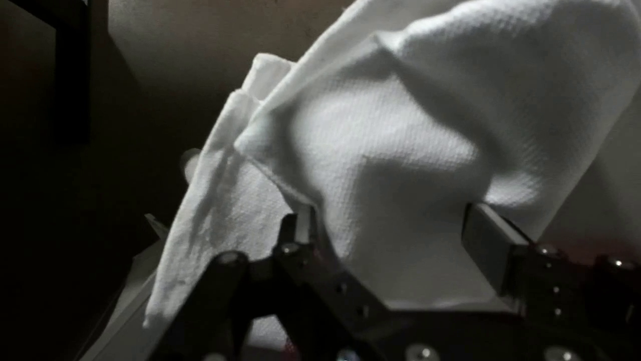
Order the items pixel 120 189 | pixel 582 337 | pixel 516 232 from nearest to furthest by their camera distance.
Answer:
pixel 582 337 < pixel 516 232 < pixel 120 189

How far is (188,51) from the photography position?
3.240 ft

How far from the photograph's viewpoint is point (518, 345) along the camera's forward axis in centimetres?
8.5

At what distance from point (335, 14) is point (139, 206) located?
77.5cm

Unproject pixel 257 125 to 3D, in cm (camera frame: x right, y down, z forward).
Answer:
(-2.6, -2.3, 15.2)

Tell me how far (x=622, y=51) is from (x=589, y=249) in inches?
6.30

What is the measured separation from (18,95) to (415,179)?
111.2cm

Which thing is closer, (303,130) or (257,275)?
(257,275)

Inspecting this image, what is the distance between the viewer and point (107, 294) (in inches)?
39.45

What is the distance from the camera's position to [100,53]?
939 millimetres

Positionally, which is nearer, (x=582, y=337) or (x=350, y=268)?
(x=582, y=337)

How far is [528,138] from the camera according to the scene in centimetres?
14.3

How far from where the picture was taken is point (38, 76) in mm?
913

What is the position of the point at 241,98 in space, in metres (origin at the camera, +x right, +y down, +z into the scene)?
(-0.036, -0.038, 0.168)

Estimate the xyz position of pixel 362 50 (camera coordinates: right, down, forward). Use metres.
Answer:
(0.017, -0.052, 0.145)

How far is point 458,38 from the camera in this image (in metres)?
0.128

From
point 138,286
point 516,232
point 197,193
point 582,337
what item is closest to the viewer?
point 582,337

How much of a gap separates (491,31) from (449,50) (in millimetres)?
14

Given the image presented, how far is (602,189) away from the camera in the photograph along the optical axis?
0.238 metres

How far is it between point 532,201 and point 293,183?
0.319 ft

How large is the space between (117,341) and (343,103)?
5.99 inches

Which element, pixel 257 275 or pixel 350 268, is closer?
pixel 257 275

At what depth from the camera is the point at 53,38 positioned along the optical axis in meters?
0.909
